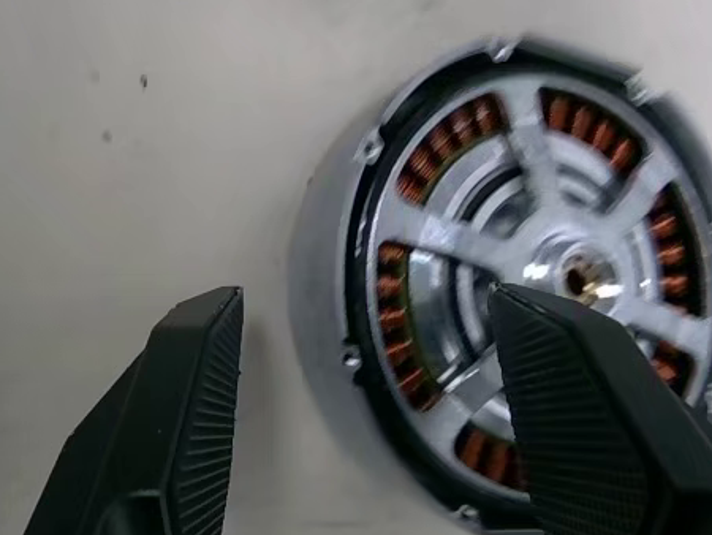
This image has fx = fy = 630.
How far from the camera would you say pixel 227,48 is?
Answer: Around 122 mm.
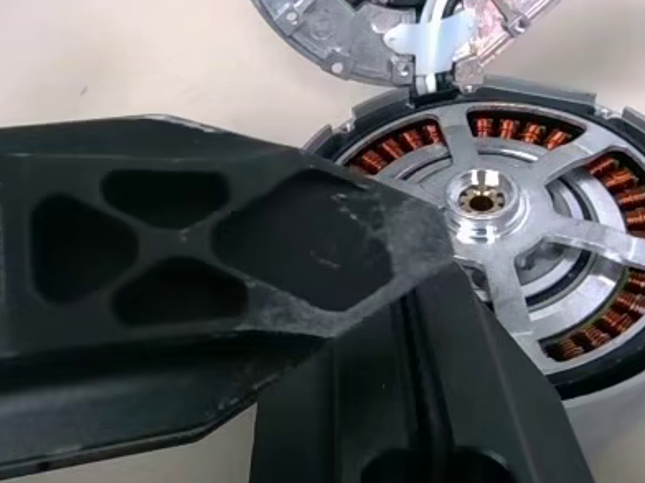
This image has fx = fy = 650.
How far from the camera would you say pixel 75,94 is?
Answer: Around 234 mm.
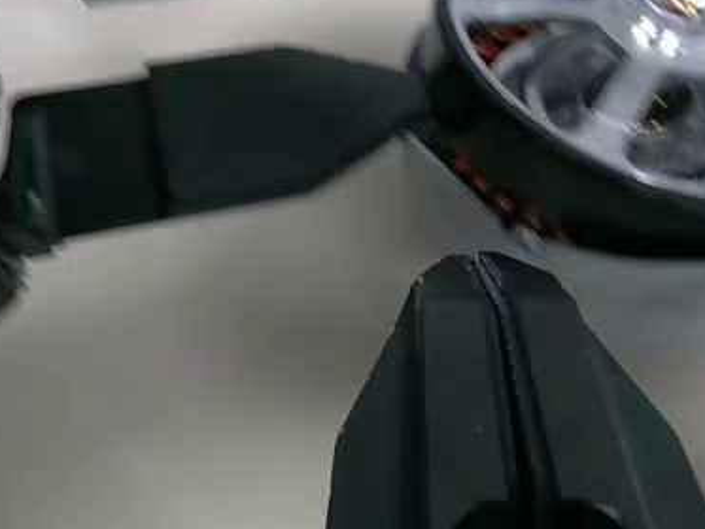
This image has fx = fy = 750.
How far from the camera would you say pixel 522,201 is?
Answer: Around 130 mm.
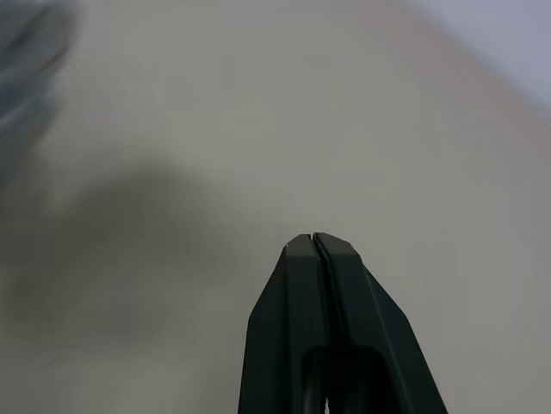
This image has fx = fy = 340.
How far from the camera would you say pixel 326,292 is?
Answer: Around 70 mm.
